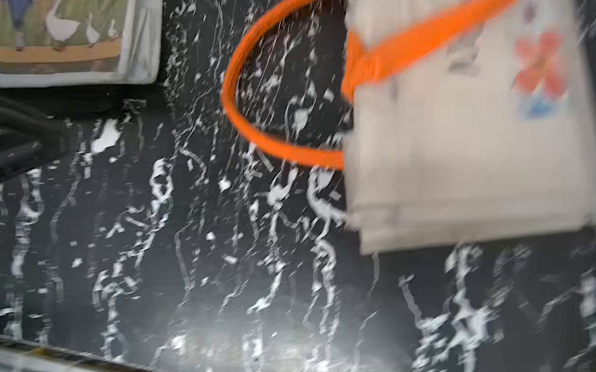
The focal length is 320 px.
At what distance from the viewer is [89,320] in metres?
0.340

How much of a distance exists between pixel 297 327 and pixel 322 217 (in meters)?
0.102

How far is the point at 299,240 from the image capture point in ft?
1.010

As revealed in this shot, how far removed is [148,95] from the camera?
372 mm

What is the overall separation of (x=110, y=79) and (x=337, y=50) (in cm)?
22.9

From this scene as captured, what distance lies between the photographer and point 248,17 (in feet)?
1.196

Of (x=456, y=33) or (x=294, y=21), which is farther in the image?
(x=294, y=21)

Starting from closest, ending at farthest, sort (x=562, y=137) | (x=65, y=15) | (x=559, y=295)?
(x=562, y=137), (x=559, y=295), (x=65, y=15)

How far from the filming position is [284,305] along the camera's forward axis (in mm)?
299

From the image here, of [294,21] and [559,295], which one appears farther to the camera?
[294,21]

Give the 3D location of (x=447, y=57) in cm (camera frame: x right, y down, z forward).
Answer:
(10.6, -8.3, 22.7)

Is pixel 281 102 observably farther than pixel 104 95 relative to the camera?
No

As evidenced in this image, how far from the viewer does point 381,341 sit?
0.275 metres

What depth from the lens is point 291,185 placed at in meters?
0.320

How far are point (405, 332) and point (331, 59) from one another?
0.846ft

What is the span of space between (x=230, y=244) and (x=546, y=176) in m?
0.271

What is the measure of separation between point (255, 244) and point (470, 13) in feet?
0.805

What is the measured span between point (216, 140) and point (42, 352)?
11.19 inches

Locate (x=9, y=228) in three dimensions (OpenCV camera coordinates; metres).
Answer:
(-0.325, 0.048, 0.381)

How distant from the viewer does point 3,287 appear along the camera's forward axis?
36.9cm

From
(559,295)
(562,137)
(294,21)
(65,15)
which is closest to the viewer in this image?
(562,137)

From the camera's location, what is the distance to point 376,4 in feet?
0.731

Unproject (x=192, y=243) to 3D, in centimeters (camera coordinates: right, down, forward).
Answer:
(-10.7, 5.7, 33.1)
